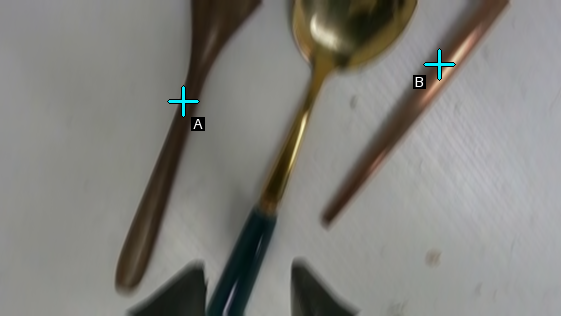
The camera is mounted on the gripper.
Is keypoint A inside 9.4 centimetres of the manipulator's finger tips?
yes

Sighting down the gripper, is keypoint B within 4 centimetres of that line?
no

